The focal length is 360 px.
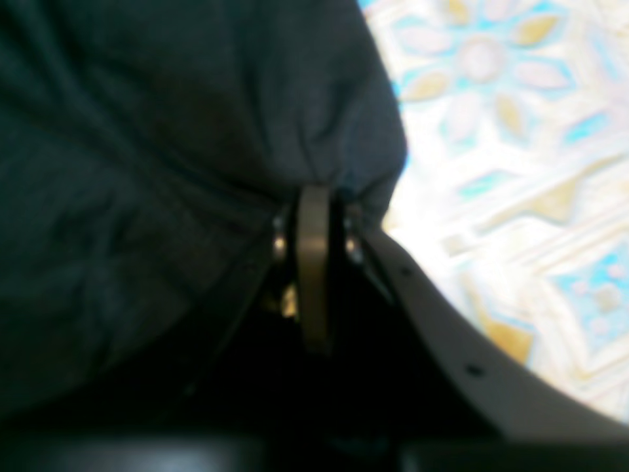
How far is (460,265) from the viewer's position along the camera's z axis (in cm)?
11.3

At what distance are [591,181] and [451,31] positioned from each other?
0.067 metres

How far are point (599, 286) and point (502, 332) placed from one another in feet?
0.113

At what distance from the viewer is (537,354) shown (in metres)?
0.110

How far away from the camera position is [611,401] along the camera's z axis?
0.108 meters

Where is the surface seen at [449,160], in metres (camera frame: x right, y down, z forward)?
(0.044, -0.024, 0.116)

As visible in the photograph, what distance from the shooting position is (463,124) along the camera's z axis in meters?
0.116

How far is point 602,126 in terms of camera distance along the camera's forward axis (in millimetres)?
114

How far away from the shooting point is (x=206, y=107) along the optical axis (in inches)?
4.57

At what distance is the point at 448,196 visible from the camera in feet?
0.377

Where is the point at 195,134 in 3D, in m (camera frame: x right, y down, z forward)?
(-0.038, -0.033, 0.117)

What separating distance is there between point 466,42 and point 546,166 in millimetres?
48

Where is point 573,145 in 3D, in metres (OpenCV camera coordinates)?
(0.084, -0.029, 0.114)

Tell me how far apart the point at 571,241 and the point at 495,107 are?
0.163 ft

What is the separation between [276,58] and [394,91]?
0.039m

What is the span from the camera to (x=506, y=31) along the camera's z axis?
117 millimetres

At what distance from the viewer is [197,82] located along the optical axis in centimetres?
11.6

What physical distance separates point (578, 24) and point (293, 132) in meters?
0.102
